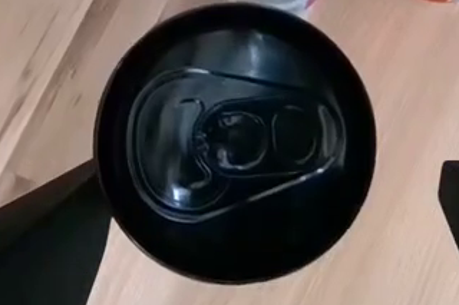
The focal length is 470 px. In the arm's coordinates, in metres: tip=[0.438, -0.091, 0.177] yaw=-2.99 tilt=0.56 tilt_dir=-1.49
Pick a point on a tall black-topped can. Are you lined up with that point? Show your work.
Tall black-topped can: at (235, 139)
Spot straight below the gripper: (291, 177)
Error right in the picture ~ -0.014 m
Error up in the picture ~ 0.008 m
Picture right, in the arm's axes = (cos(yaw), sin(yaw)) = (cos(-2.99), sin(-2.99)) = (-0.989, -0.151)
Picture up, in the arm's axes = (-sin(yaw), cos(yaw)) = (0.151, -0.989)
Move = error right * picture right + error up * picture up = -0.014 * (-0.989, -0.151) + 0.008 * (0.151, -0.989) = (0.015, -0.006) m
Target = tip + move = (0.438, -0.091) + (0.015, -0.006) = (0.453, -0.097) m
Distance to move = sqrt(0.015**2 + (-0.006)**2) = 0.016 m
Lined up (within 0.02 m)? 0.016 < 0.02, so yes
